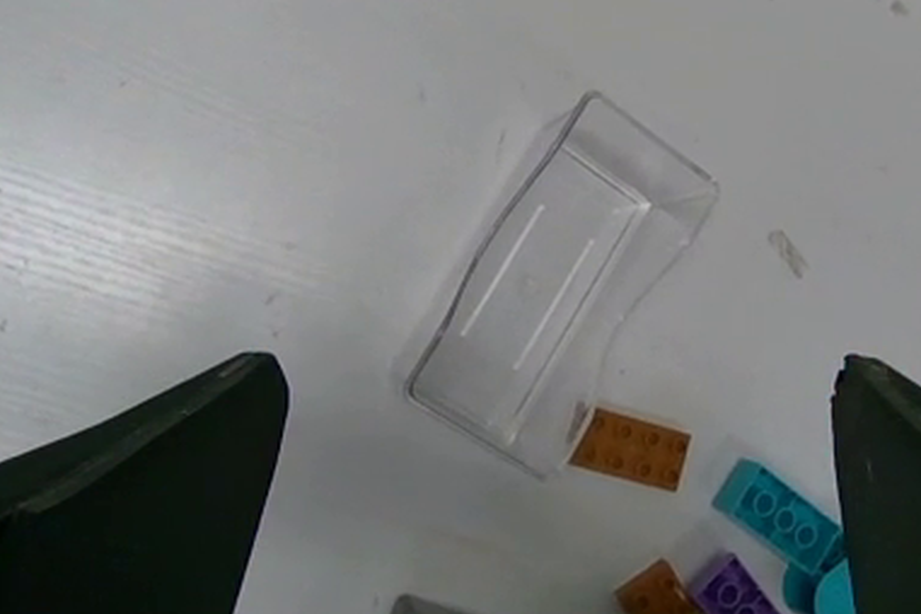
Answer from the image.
**Suppose the image is cut down the middle and the two halves trade places. Would the orange lego located at (656, 603) then sit in the right-hand half?**
No

**In a per-half count of items, which half's total, right or left, does the purple lego located at (736, 607) not add to?**
Left

**If one arm comes in from the left edge of the photo and another from the right, which arm is farther from the orange lego located at (656, 603), left or right?**
Left

